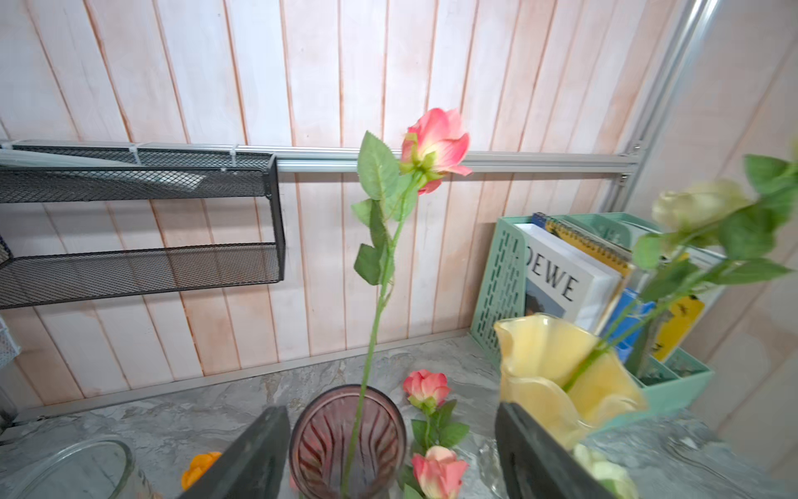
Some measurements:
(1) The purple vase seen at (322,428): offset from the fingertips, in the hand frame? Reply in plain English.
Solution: Should be 63 millimetres to the left, 160 millimetres down and 99 millimetres forward.
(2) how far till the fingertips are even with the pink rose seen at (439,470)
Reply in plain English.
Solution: The pink rose seen at (439,470): 135 millimetres.
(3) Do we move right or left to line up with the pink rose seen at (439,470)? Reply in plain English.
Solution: right
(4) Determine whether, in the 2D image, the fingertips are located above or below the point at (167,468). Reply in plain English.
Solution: In the 2D image, the fingertips are above the point at (167,468).
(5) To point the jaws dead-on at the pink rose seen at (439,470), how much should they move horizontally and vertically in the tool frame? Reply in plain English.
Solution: To line the gripper up with the pink rose seen at (439,470) in its own frame, it should move 59 millimetres to the right and 293 millimetres down.
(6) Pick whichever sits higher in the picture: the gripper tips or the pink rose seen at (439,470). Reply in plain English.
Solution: In the picture, the gripper tips appear higher than the pink rose seen at (439,470).
